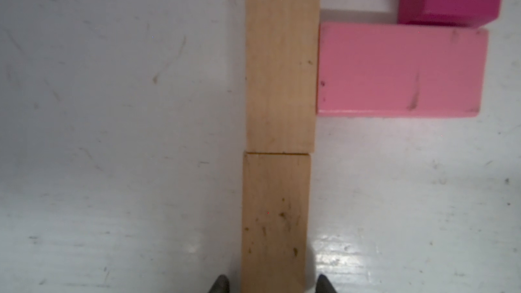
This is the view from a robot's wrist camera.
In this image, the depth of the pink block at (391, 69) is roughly 7.5 centimetres.
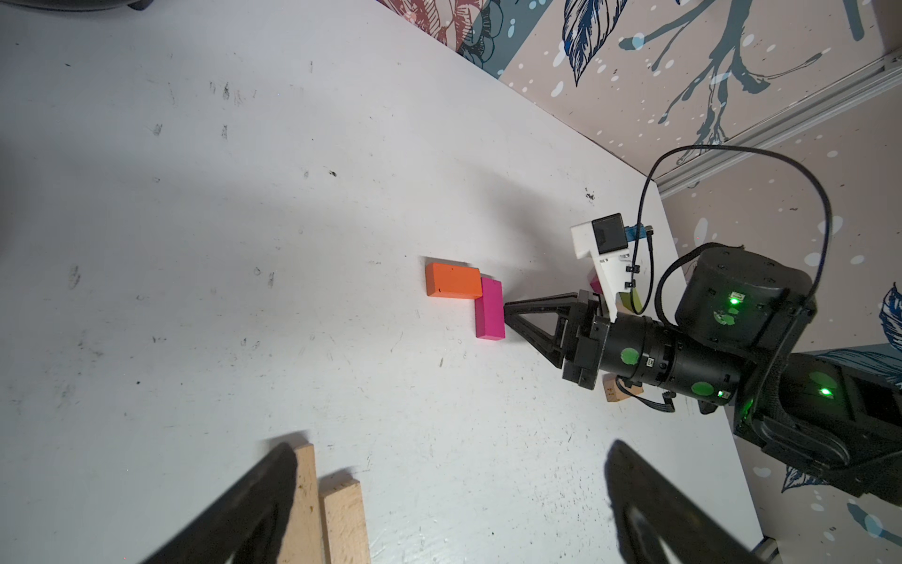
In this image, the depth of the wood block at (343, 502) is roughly 21.0 centimetres.
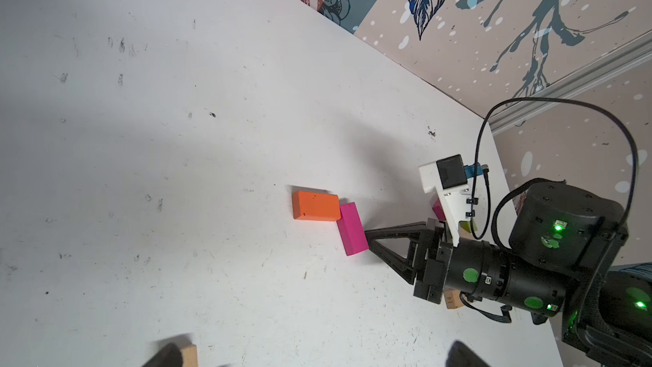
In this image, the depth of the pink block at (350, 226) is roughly 33.8 centimetres.
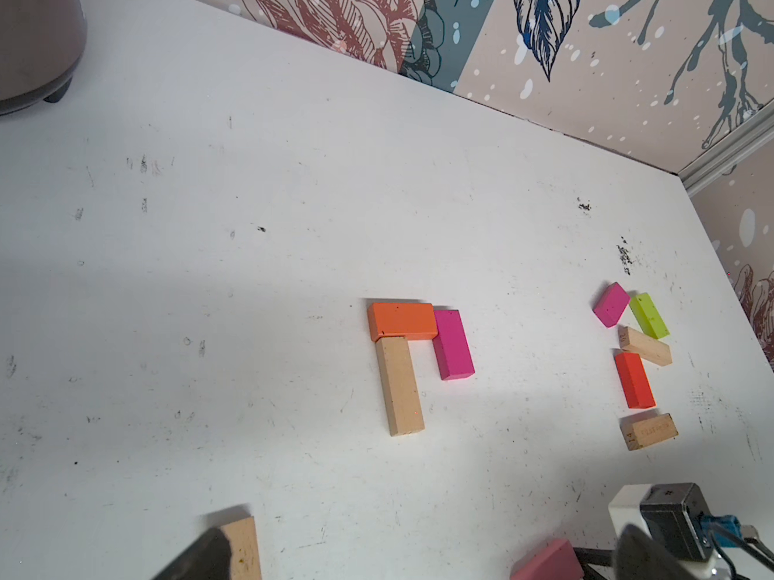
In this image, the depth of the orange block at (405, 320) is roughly 34.6 centimetres.
